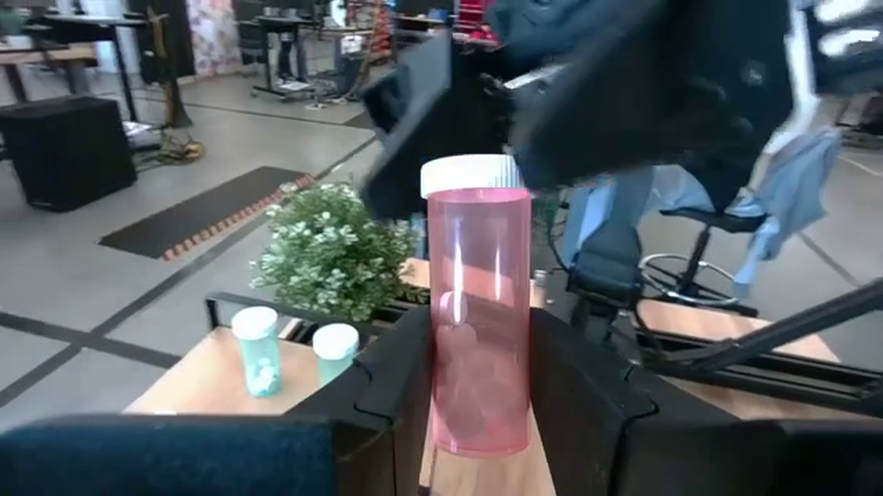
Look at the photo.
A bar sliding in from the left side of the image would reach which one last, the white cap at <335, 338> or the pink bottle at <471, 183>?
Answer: the pink bottle
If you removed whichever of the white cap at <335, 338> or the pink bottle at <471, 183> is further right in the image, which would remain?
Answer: the white cap
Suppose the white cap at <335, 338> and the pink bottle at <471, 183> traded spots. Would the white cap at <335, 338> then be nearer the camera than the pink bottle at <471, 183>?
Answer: yes
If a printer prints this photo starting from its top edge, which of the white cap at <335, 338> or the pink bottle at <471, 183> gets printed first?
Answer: the pink bottle
